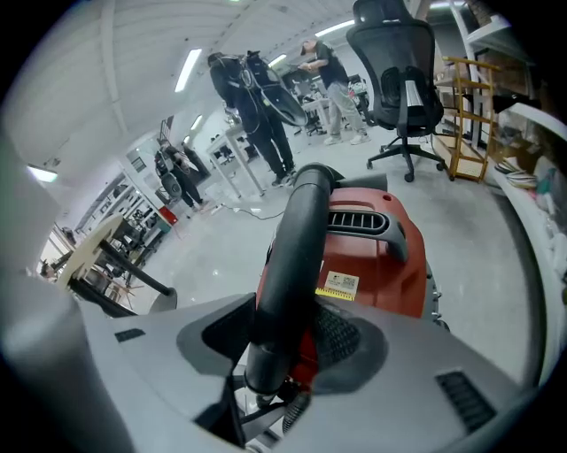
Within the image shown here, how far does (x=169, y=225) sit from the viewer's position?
8.980 ft

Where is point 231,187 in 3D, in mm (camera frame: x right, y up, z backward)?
(-656, 567, -1673)

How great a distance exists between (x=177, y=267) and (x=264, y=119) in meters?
1.745

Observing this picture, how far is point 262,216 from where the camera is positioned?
3.808 ft

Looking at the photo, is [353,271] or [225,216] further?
[225,216]

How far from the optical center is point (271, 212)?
1.136 metres

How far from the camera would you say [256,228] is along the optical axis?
1.067 metres

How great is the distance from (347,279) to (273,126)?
1493mm

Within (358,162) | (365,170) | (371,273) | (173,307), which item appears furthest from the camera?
(358,162)

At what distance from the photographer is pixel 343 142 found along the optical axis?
1.778 meters

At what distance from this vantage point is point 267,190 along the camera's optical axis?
1521 mm

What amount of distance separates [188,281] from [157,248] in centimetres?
220.3

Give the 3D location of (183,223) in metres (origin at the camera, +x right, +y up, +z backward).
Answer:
(-1.953, 0.133, -2.357)

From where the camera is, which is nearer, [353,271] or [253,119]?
[353,271]

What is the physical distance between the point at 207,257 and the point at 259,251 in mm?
551

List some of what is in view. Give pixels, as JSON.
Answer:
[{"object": "office chair", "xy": [400, 80]}]

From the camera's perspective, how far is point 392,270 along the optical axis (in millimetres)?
110

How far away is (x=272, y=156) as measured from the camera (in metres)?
1.262
